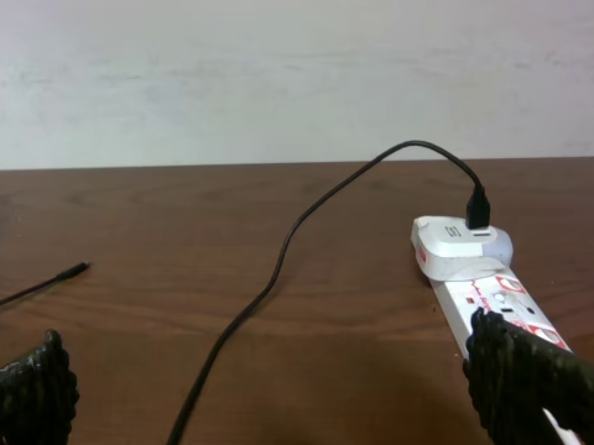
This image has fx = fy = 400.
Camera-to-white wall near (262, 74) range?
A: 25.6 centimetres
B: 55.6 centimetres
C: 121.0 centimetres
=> B
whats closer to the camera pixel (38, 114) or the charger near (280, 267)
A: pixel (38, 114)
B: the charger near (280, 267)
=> B
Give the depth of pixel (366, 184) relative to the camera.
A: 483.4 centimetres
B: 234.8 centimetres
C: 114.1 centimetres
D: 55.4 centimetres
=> D
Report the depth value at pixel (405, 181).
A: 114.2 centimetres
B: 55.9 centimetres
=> B
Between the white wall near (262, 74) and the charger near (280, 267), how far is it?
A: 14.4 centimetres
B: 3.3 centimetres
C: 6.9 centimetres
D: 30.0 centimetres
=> D
